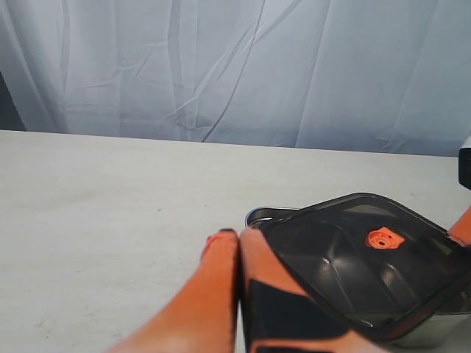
vertical error from the gripper's centerline to the lid seen at (360,272), wrist view - down: 18.2 cm
forward gap from the gripper tips along the tool axis to the lid seen at (360,272) - 22.8 cm
lateral gap from the jaws to the lid seen at (360,272) - right: 13.5 cm
